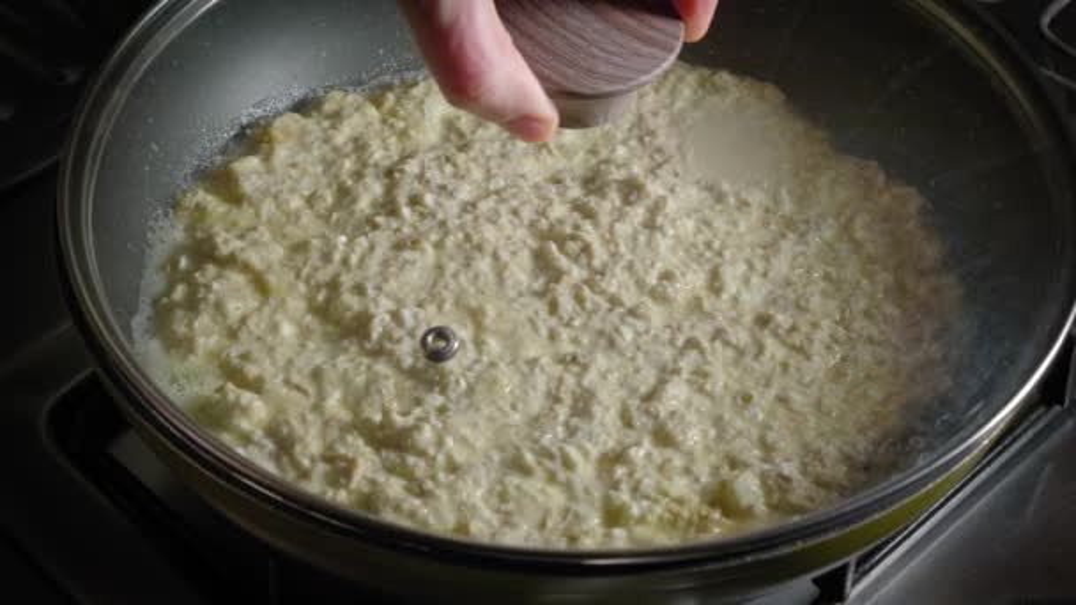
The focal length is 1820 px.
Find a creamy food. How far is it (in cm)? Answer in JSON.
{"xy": [561, 306], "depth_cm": 51.2}
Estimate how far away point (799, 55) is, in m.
0.565
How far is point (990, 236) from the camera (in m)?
0.511
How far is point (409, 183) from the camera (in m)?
0.545
